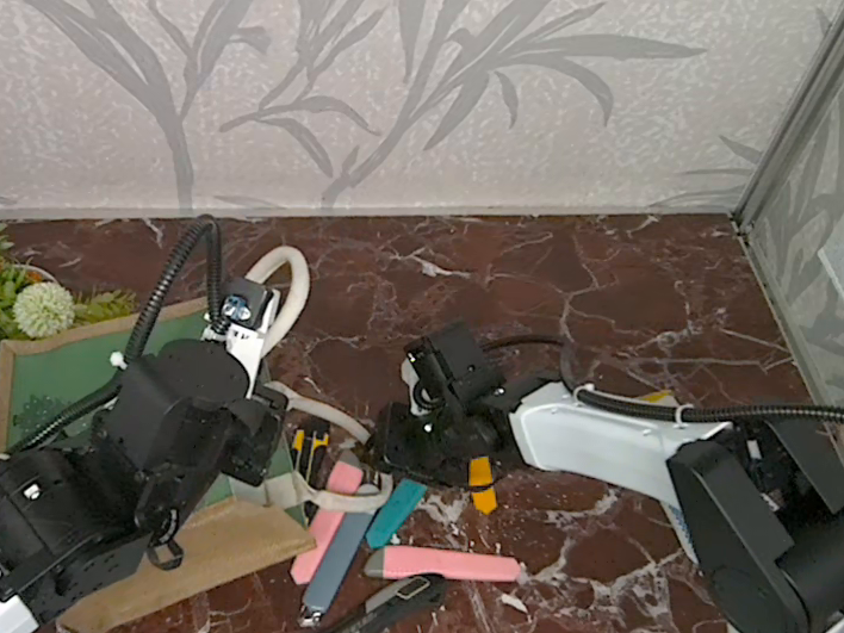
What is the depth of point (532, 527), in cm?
94.1
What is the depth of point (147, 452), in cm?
48.3
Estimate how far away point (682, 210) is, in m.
1.264
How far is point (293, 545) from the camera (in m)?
0.823
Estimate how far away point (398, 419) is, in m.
0.881
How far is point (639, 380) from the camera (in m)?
1.059
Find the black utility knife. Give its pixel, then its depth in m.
(390, 606), 0.871 m
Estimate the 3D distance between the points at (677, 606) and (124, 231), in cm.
81.4
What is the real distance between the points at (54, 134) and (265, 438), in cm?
71.0
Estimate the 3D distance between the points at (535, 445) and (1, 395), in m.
0.495
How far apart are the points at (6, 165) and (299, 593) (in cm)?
70.1
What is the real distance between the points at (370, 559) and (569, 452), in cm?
31.8
